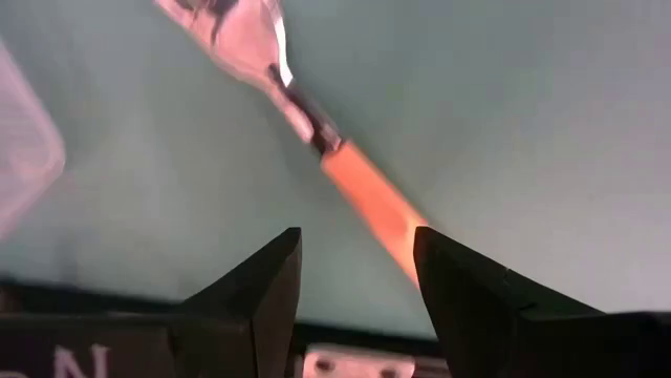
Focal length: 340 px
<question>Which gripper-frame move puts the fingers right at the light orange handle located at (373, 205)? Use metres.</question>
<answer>Right by 0.004 meters, up by 0.006 meters, forward by 0.017 meters.</answer>
